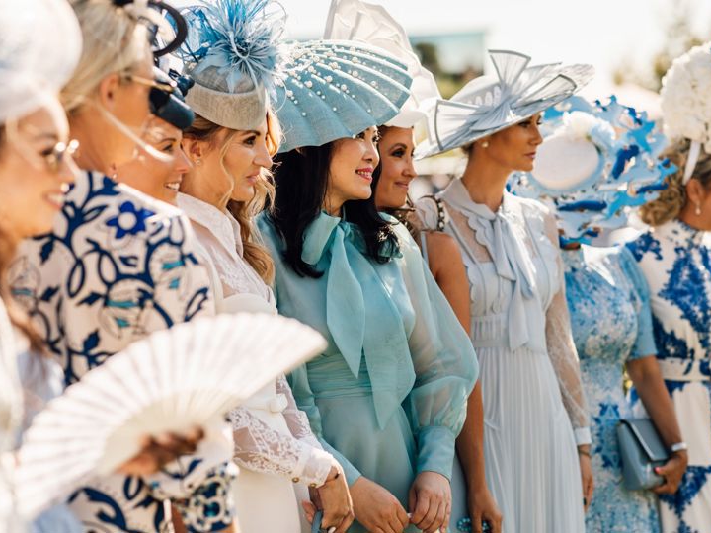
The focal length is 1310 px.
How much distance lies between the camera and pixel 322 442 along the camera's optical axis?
12.1ft

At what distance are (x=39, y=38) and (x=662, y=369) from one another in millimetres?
4560

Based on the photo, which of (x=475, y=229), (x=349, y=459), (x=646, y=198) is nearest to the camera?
(x=349, y=459)

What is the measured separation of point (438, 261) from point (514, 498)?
94 centimetres

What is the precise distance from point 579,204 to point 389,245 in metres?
1.75

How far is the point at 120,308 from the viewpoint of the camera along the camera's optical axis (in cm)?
231

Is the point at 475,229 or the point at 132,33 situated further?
the point at 475,229

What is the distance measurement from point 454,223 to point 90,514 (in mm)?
2720

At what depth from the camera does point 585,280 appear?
555cm

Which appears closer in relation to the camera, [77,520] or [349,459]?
[77,520]

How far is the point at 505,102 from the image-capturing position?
16.5 ft

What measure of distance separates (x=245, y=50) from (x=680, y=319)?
10.0ft

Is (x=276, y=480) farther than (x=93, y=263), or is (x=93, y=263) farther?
(x=276, y=480)

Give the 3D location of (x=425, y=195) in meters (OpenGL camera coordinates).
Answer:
(0.26, 0.27, -4.94)

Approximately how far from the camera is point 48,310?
7.69 feet

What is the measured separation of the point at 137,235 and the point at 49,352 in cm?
25

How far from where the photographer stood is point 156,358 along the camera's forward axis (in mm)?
2024

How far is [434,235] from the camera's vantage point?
454 centimetres

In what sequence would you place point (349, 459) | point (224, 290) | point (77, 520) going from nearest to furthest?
point (77, 520), point (224, 290), point (349, 459)

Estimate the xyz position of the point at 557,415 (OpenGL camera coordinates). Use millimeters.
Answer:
(754, -555, -4876)

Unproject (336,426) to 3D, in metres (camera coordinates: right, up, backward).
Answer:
(-0.06, -0.47, -3.80)

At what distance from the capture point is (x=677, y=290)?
5886 millimetres

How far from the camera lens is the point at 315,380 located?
12.5ft
